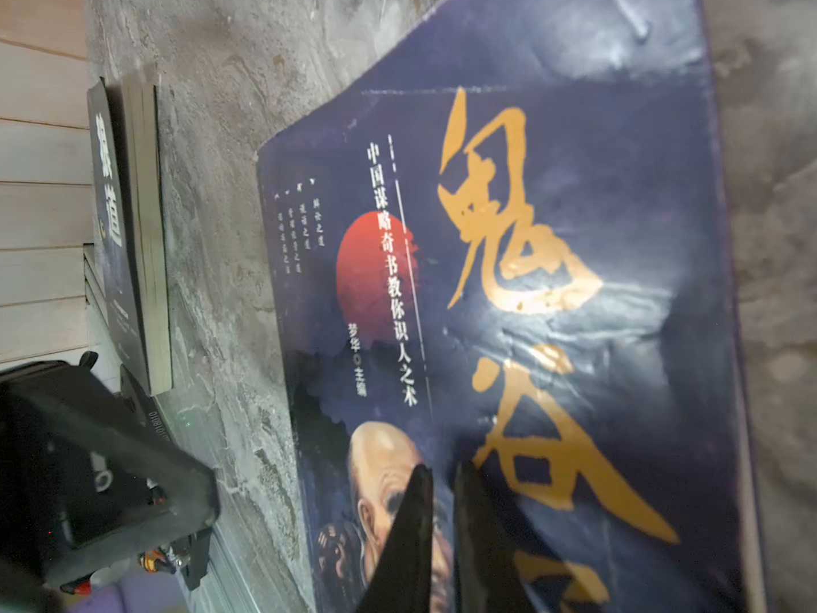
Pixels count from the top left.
For the jaws to reach the navy book at pixel column 494, row 201, they need to travel 9mm right, 62mm up and 20mm forward.
